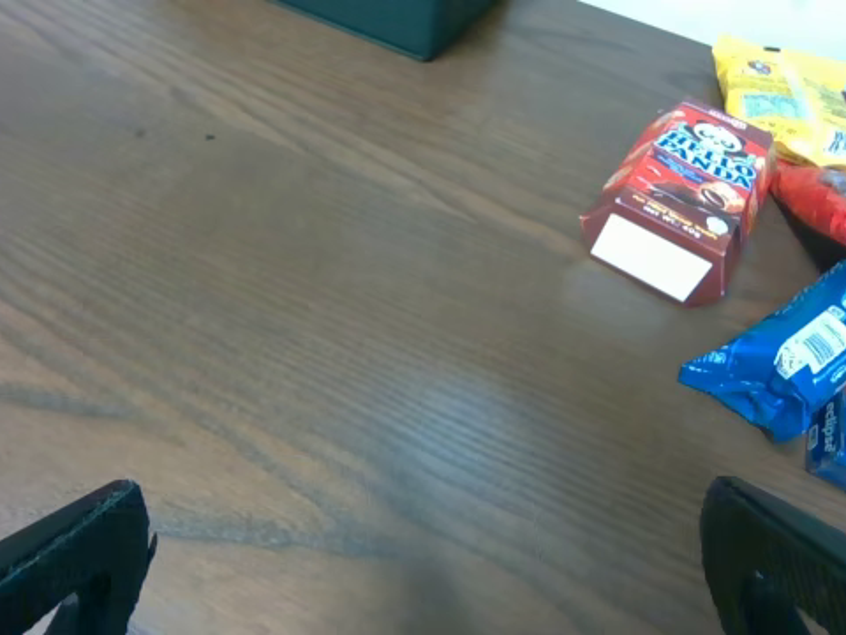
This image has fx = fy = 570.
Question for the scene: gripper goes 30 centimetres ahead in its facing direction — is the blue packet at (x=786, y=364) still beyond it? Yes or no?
No

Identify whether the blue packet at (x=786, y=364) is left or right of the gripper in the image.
right

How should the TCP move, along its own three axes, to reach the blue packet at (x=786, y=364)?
Right 15.6 centimetres; down 4.7 centimetres; forward 13.9 centimetres

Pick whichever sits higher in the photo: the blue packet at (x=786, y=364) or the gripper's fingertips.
The blue packet at (x=786, y=364)

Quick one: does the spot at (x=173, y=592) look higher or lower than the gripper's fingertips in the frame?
Lower

